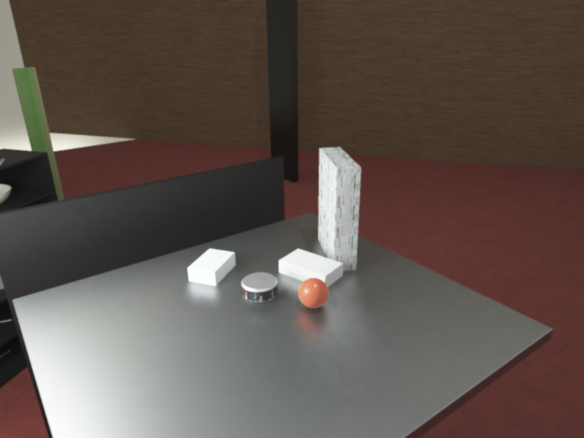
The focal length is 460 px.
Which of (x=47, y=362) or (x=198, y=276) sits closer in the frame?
(x=47, y=362)

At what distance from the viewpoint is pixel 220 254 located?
3.867 feet

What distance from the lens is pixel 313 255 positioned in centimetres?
117.3

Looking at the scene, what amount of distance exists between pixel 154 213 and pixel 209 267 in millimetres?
378

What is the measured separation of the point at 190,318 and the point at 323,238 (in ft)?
1.452

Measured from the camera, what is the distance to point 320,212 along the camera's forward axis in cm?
128.7

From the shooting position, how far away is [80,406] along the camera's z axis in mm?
762

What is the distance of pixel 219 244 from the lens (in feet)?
4.317

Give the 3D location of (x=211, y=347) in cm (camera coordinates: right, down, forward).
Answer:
(-15.8, 25.1, 89.8)

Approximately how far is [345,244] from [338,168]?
7.89 inches

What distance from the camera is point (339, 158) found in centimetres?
113.5

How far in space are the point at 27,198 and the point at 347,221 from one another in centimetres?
127.2

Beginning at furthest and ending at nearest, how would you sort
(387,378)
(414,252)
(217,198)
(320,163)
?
1. (414,252)
2. (217,198)
3. (320,163)
4. (387,378)

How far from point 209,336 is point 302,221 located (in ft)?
2.021

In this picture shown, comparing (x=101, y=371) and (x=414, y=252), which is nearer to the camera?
(x=101, y=371)

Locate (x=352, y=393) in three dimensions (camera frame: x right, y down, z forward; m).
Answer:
(0.104, 0.297, 0.782)

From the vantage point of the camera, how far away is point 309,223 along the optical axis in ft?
4.751

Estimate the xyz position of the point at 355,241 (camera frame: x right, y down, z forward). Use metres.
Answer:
(0.159, 0.055, 1.140)

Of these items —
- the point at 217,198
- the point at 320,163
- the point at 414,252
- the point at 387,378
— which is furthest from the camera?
the point at 414,252

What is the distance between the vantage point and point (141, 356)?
0.875 m

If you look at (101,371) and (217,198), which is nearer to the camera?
(101,371)

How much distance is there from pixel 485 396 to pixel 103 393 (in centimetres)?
131.6

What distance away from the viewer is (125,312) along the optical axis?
101.2 centimetres
